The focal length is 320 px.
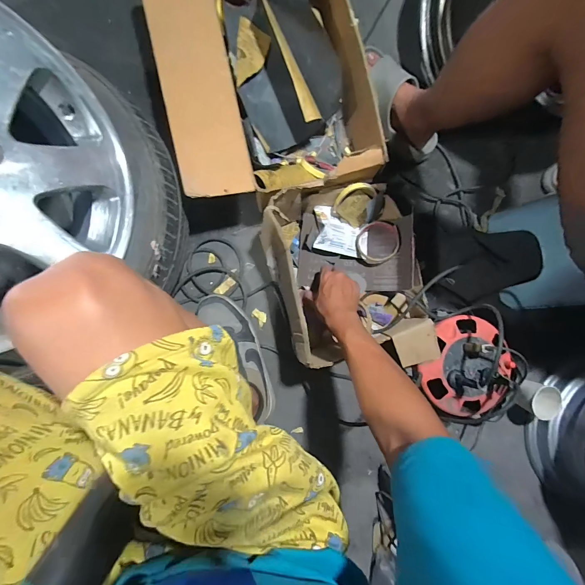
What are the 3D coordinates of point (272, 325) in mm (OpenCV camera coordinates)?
(-44, 72, 696)

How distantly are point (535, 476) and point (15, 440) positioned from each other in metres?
0.98

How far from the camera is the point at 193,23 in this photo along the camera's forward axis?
561 millimetres

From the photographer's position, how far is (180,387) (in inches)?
10.71

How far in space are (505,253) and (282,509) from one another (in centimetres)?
69.4

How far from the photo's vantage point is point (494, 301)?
755 mm

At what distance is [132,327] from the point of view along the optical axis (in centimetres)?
26.0

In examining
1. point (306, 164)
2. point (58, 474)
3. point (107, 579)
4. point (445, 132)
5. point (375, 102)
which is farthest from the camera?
point (445, 132)

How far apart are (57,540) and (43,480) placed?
0.187 ft

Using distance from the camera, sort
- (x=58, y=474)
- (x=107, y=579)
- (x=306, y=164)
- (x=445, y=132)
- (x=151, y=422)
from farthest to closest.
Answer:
1. (x=445, y=132)
2. (x=306, y=164)
3. (x=58, y=474)
4. (x=107, y=579)
5. (x=151, y=422)

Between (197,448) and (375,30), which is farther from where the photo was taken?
(375,30)

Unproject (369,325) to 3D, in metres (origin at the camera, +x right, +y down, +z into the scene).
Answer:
(0.155, 0.067, 0.638)

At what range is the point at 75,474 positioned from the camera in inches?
13.64

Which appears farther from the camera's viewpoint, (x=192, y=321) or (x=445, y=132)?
(x=445, y=132)

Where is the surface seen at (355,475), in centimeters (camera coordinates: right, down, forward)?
(13.7, 39.8, 68.9)

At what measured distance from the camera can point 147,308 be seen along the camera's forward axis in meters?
0.27

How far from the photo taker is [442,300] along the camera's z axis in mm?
723

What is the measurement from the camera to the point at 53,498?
32.4 cm

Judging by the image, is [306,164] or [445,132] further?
[445,132]

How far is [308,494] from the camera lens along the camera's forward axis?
13.68 inches

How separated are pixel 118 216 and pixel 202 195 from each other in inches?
5.31

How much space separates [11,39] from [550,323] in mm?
1047

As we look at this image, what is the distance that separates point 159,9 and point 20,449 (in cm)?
68.4
